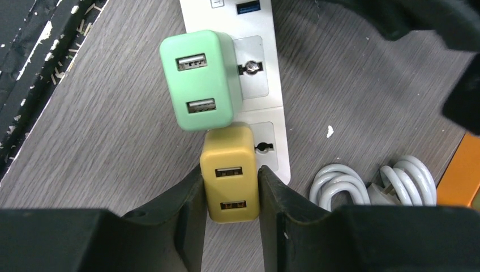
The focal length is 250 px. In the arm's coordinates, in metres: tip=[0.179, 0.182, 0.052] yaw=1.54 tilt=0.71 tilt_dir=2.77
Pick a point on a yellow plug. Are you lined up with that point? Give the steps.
Yellow plug: pixel (230, 170)
Where the gripper would land, going straight down: (232, 168)
Error right in the picture ≈ -0.009 m
Error up in the picture ≈ 0.011 m
Picture right, in the arm's axes = (cos(yaw), sin(yaw)) = (cos(1.54), sin(1.54)) = (0.031, 1.000)
Picture up, in the arm's axes = (-sin(yaw), cos(yaw)) = (-1.000, 0.031)
Move = error right × picture right + error up × picture up = -0.009 × (0.031, 1.000) + 0.011 × (-1.000, 0.031) = (-0.011, -0.009) m
Goal = tip + move = (0.179, 0.182) + (-0.011, -0.009) = (0.168, 0.173) m
Length of the move = √((-0.011)² + (-0.009)²) = 0.014 m
Lined up (within 0.02 m)? 0.014 < 0.02, so yes
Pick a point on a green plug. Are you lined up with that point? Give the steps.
Green plug: pixel (198, 79)
Where the gripper would land, going straight down: (232, 168)
Error right in the picture ≈ -0.023 m
Error up in the picture ≈ 0.052 m
Picture right, in the arm's axes = (cos(yaw), sin(yaw)) = (cos(1.54), sin(1.54)) = (0.031, 1.000)
Picture up, in the arm's axes = (-sin(yaw), cos(yaw)) = (-1.000, 0.031)
Move = error right × picture right + error up × picture up = -0.023 × (0.031, 1.000) + 0.052 × (-1.000, 0.031) = (-0.053, -0.021) m
Goal = tip + move = (0.179, 0.182) + (-0.053, -0.021) = (0.126, 0.161) m
Length of the move = √((-0.053)² + (-0.021)²) = 0.057 m
Lined up (within 0.02 m)? 0.057 ≥ 0.02, so no
